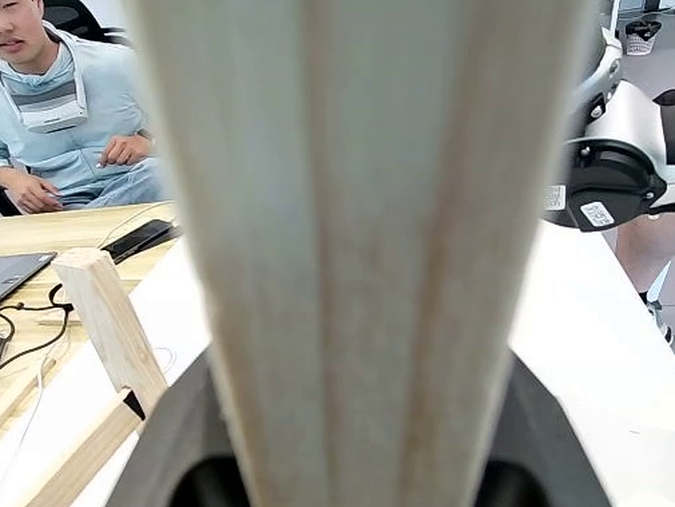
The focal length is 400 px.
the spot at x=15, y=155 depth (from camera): 1.224 m
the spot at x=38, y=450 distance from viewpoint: 0.443 m
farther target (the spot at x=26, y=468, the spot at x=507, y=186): the spot at x=26, y=468
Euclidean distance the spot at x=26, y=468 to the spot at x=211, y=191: 0.544 m
